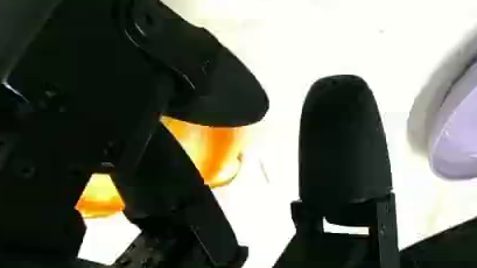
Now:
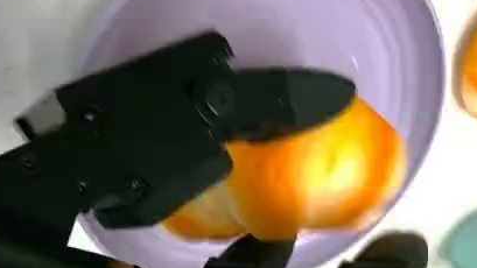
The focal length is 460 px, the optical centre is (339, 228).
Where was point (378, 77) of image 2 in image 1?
out of view
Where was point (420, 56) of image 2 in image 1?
out of view
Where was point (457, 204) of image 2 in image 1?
out of view
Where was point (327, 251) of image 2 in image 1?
out of view
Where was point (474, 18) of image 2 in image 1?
out of view
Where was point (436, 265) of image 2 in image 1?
out of view
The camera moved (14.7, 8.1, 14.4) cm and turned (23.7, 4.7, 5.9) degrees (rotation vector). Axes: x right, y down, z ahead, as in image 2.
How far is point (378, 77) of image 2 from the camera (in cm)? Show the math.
In image 1: out of view, so can't triangulate
Estimated depth ≈ 25.1 cm
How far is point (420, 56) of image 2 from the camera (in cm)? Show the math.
In image 1: out of view, so can't triangulate
Estimated depth ≈ 24.2 cm
